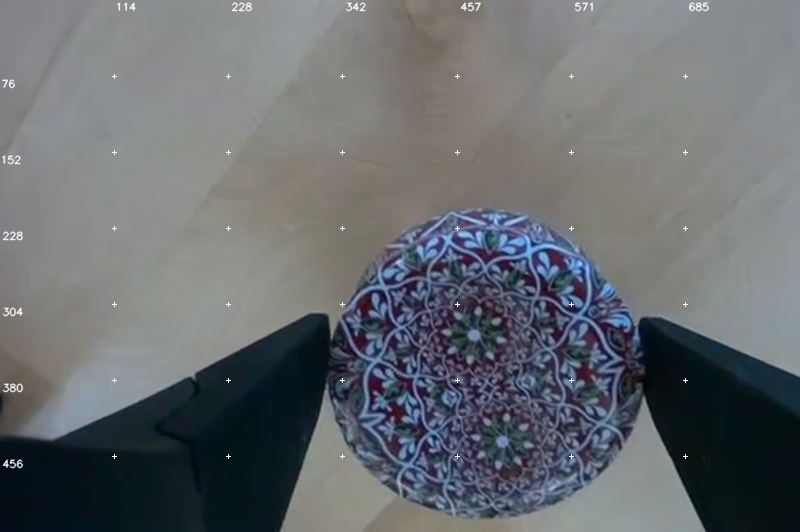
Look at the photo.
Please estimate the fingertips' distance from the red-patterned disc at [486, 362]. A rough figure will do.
That's about 11 millimetres.
